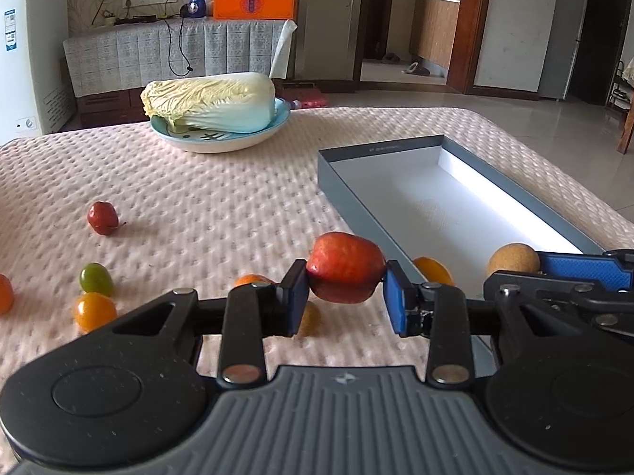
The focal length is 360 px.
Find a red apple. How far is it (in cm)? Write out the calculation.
Location: (346, 266)
Edge pixels: (309, 258), (380, 280)
Size in the image = √((380 - 309)² + (280 - 258)²) = 74 px
Actual size ≈ 3.1 cm
Distance from the camera = focal length × actual size / size in the image = 360 × 3.1 / 74 = 15.1 cm
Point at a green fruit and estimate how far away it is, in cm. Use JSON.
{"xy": [96, 278], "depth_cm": 21.1}
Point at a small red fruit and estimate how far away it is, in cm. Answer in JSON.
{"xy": [101, 216], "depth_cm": 26.9}
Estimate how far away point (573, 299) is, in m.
0.101
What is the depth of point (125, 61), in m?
1.441
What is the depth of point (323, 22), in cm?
203.5
